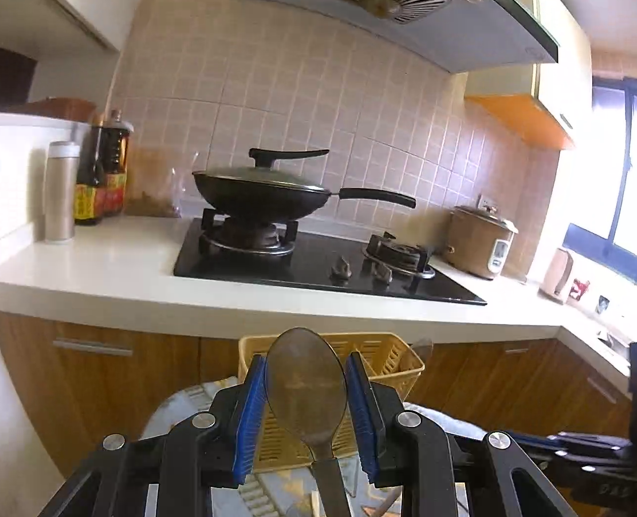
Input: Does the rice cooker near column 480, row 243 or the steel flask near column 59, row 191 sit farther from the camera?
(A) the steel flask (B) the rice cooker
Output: (B) the rice cooker
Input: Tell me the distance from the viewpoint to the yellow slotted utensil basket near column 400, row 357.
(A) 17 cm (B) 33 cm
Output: (B) 33 cm
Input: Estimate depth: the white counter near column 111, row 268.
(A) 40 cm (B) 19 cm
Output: (A) 40 cm
